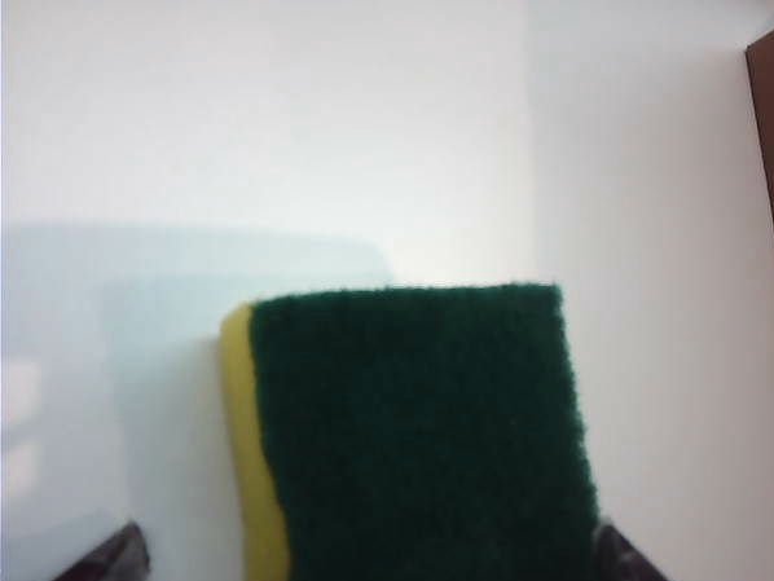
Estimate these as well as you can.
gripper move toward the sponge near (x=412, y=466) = right 7 millimeters, then up 6 millimeters, then forward 12 millimeters
